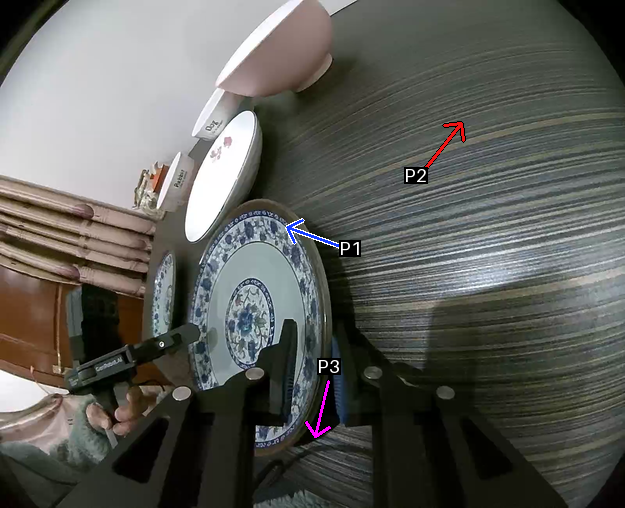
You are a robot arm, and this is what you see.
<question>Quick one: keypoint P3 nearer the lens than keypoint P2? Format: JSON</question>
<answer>{"value": false}</answer>
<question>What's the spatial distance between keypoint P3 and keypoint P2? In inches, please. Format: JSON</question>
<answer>{"value_in": 7.8}</answer>
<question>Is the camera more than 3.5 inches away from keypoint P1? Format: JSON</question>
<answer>{"value": true}</answer>
